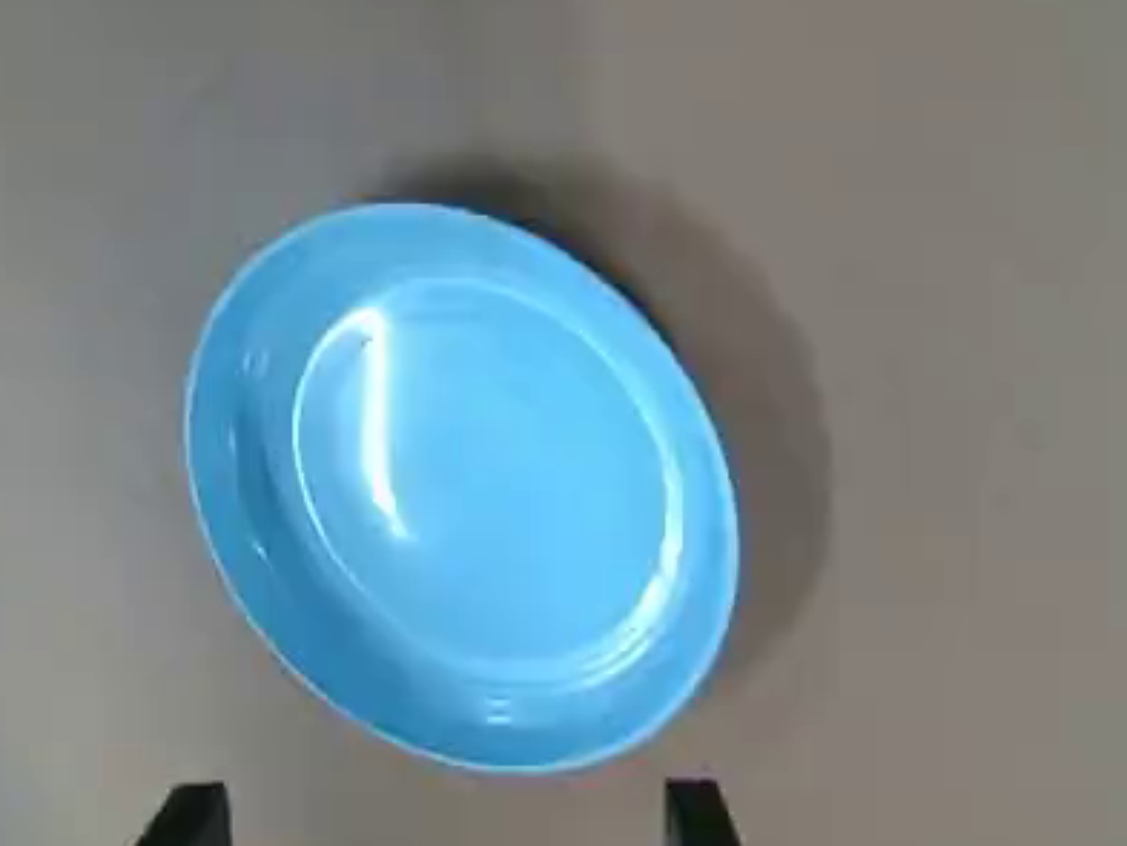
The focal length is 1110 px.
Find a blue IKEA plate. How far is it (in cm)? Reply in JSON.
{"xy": [463, 491], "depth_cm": 37.2}
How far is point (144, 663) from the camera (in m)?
0.475
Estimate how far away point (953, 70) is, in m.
0.273
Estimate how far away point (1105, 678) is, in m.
0.307
